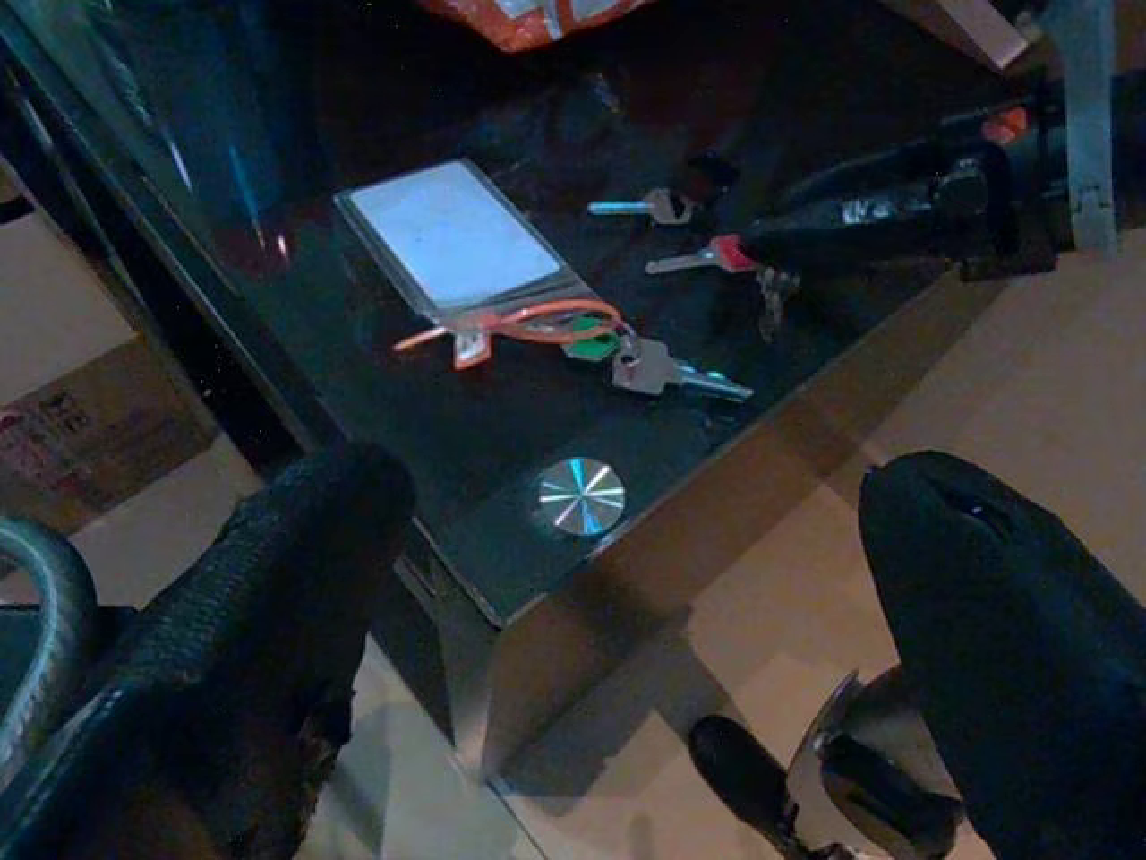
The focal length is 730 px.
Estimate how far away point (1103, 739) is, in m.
0.060
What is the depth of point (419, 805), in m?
0.711
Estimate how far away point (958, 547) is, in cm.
7.8
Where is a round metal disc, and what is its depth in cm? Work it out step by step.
Position in the image: (581, 495)
Opposite edges: (532, 498), (625, 498)
Span in pixels = 625 - 532 = 93 px
Real span ≈ 3.3 cm
Distance = focal length * real span / span in pixels = 730 * 3.3 / 93 = 25.9 cm
